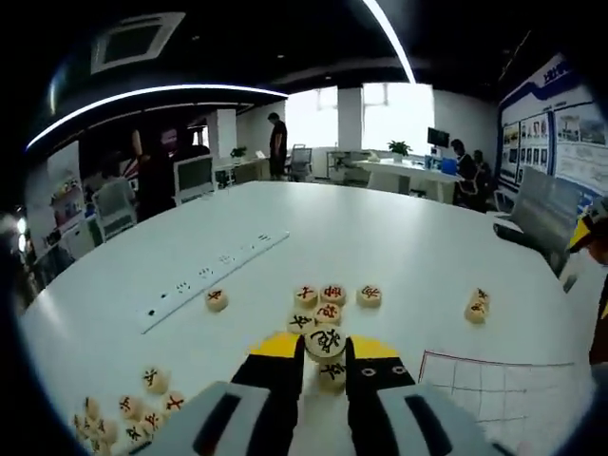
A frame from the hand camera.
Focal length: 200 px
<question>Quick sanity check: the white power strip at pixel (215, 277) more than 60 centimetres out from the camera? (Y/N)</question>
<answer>N.</answer>
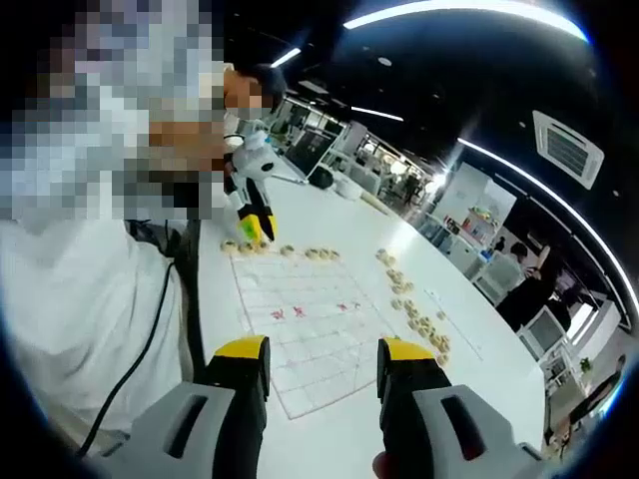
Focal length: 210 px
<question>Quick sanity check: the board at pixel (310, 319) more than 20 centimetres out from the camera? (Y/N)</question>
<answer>Y.</answer>
